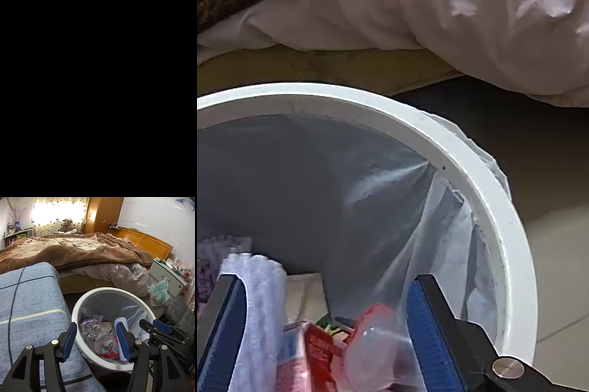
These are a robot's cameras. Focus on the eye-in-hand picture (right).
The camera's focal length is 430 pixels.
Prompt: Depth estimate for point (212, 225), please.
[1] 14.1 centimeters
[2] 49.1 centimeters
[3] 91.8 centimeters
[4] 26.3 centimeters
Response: [4]

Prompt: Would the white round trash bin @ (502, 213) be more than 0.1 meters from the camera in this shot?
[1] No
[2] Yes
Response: [2]

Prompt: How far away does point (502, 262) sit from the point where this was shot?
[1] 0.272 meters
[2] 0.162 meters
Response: [2]

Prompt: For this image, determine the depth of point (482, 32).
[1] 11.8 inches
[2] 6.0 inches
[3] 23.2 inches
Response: [3]

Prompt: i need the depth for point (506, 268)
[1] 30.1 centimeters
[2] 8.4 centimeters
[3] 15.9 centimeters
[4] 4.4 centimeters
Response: [3]

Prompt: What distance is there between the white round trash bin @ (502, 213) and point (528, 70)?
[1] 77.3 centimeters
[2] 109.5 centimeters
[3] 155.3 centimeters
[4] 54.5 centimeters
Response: [4]

